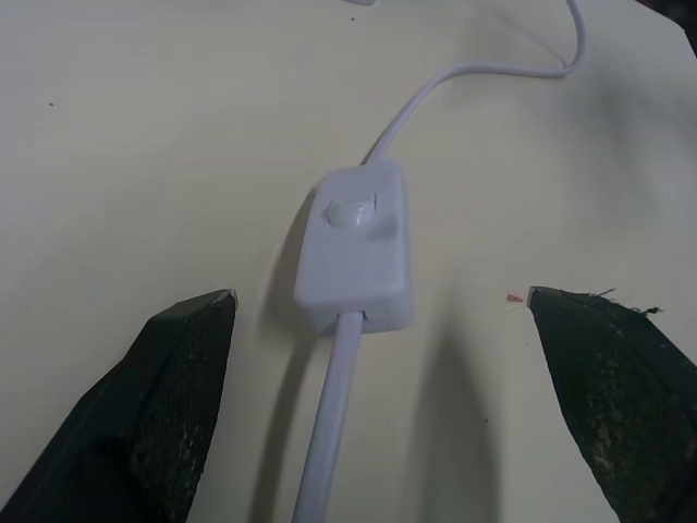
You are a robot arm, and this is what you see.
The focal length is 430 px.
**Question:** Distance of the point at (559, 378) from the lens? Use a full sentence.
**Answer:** Relative to the camera, the point at (559, 378) sits at a depth of 0.088 metres.

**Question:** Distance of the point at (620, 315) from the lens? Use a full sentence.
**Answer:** Relative to the camera, the point at (620, 315) sits at a depth of 0.076 metres.

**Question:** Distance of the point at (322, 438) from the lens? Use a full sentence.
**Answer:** Relative to the camera, the point at (322, 438) sits at a depth of 0.074 metres.

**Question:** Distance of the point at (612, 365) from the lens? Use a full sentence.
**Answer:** Relative to the camera, the point at (612, 365) sits at a depth of 0.071 metres.

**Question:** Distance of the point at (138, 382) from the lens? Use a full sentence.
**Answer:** Relative to the camera, the point at (138, 382) sits at a depth of 0.063 metres.

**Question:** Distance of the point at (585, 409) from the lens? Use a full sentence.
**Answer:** Relative to the camera, the point at (585, 409) sits at a depth of 0.078 metres.

